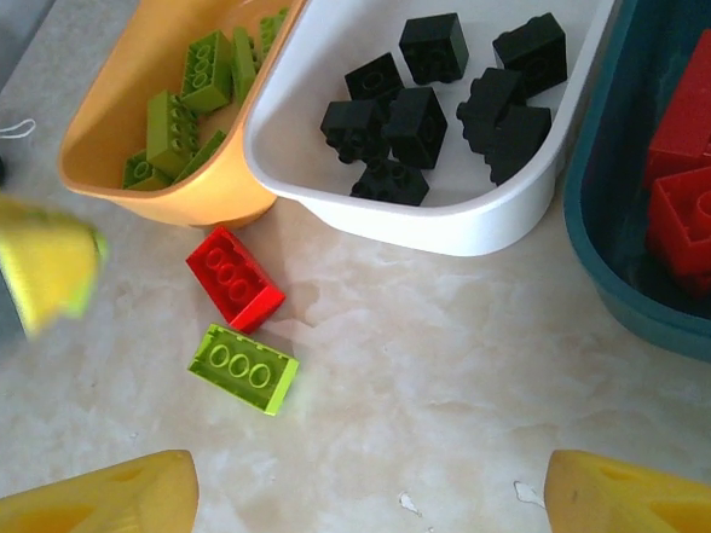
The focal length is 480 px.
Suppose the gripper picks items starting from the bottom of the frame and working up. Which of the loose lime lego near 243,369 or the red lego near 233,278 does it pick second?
the red lego

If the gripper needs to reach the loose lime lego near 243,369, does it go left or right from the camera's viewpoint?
left

